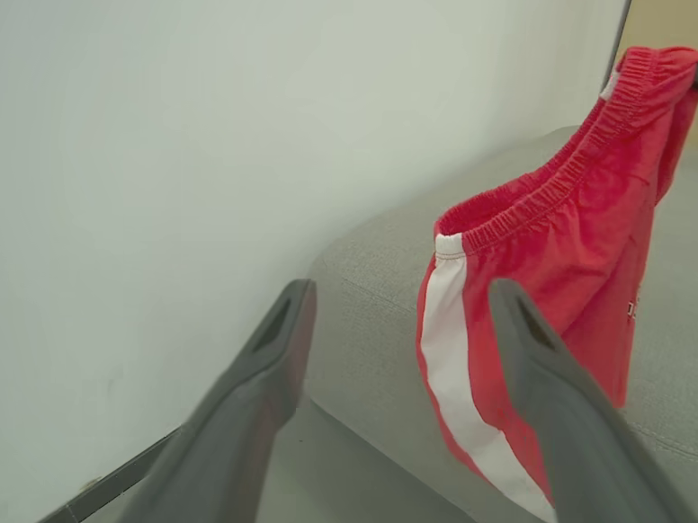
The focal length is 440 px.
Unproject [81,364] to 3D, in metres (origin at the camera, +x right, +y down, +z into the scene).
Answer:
(-0.306, 0.119, 0.543)

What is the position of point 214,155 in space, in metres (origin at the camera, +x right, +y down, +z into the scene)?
(-0.160, -0.128, 0.554)

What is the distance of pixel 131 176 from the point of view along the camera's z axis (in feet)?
1.614

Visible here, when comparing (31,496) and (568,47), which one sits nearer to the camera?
(31,496)

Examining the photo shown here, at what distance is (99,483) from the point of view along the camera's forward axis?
2.086 ft

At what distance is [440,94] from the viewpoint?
2.770 ft

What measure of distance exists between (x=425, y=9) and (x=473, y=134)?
1.112 ft

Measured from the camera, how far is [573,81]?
1365mm

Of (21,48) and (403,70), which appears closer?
(21,48)

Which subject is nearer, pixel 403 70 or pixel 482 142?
pixel 403 70

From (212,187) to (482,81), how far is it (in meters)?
0.664

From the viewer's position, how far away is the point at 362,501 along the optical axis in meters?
0.623

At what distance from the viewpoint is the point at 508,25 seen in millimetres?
935

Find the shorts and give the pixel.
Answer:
(555,278)

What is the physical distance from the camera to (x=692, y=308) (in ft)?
1.428

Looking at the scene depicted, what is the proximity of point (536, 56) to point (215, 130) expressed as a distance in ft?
3.073

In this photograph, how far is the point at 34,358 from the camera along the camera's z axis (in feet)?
1.626
